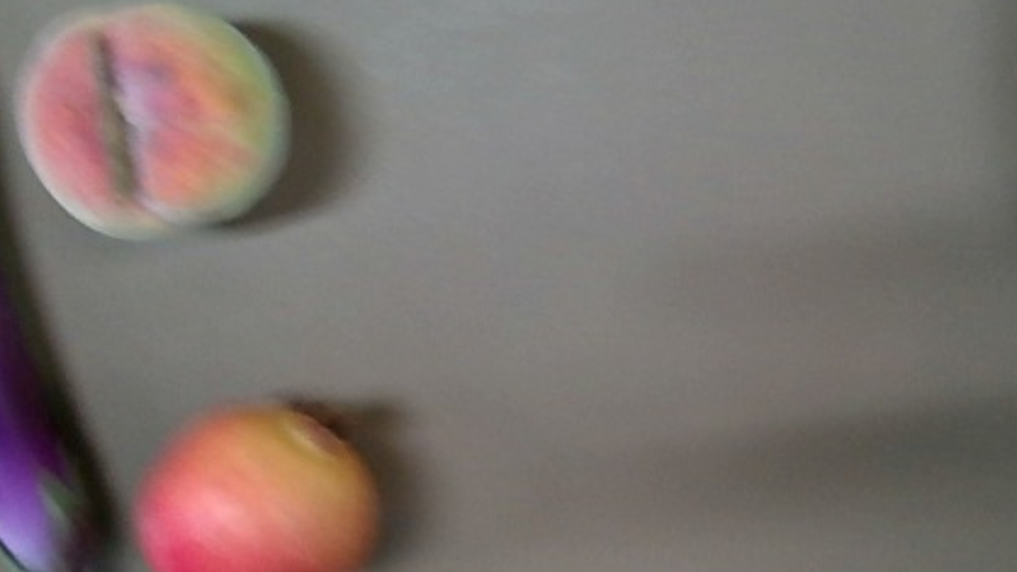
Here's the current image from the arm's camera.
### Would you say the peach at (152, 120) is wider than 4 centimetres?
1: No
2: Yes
2

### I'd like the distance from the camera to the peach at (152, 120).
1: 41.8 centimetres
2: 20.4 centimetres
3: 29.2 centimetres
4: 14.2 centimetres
3

